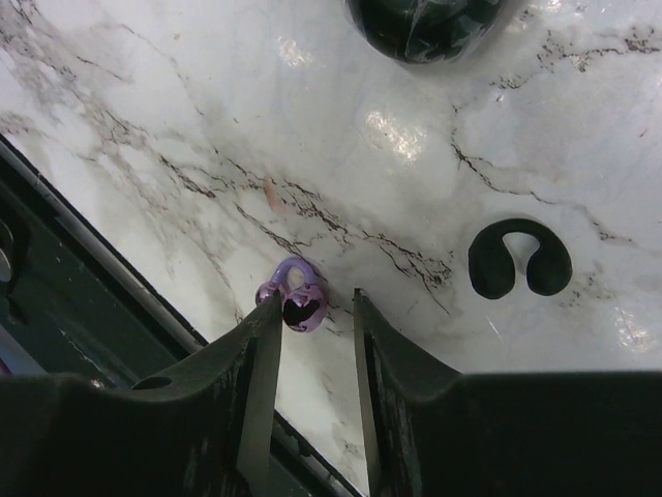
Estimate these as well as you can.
Point (420, 224) has a depth from the camera of 5.2 inches.
Point (447, 261) sits 5.2 inches from the camera.
Of point (530, 207) and point (197, 58), the one sitting further away is point (197, 58).
Point (280, 274) sits 6.3 inches from the camera.
Ranking point (238, 86) and point (573, 273) by depth, the farther comes out as point (238, 86).
The estimated distance from point (530, 207) to point (238, 86) is 4.1 inches.
